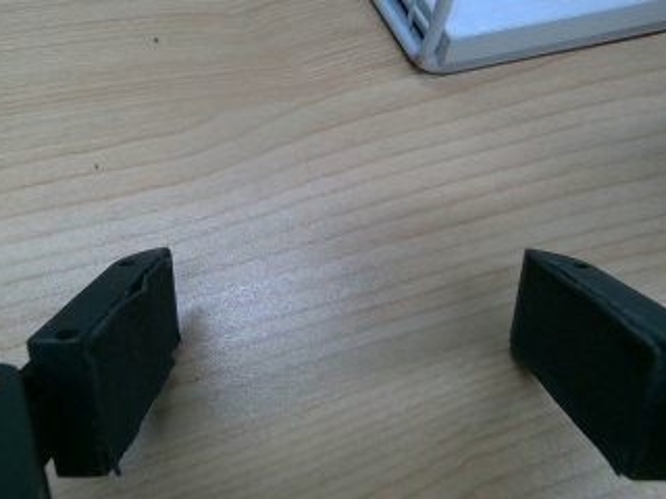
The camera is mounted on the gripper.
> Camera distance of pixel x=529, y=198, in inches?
5 inches
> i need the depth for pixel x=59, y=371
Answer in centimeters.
6 centimeters
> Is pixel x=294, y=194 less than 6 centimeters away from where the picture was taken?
no
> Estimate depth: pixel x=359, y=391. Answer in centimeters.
10 centimeters
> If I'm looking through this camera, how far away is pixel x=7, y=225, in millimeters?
113 millimeters
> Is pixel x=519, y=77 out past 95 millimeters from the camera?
yes
